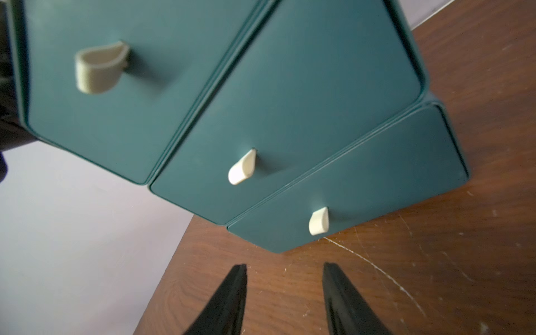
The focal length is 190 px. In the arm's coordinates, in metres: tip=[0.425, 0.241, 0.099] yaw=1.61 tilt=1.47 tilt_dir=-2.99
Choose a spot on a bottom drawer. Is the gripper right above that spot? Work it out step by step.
Bottom drawer: pixel (377, 186)
Going straight down, the gripper lands at: (366, 320)
Offset right in the picture ≈ 0.054 m
Offset up in the picture ≈ 0.050 m
Picture right, in the arm's axes = (cos(yaw), sin(yaw)) = (cos(1.61), sin(1.61)) = (-0.039, 0.999)
Picture up, in the arm's axes = (-sin(yaw), cos(yaw)) = (-0.999, -0.039)
Move = offset right × picture right + offset up × picture up = 0.054 × (-0.039, 0.999) + 0.050 × (-0.999, -0.039) = (-0.052, 0.052) m
Target = tip + move = (0.425, 0.241) + (-0.052, 0.052) = (0.373, 0.293) m
Length of the move = √((-0.052)² + 0.052²) = 0.074 m
Lined up (within 0.02 m)? 0.074 ≥ 0.02, so no
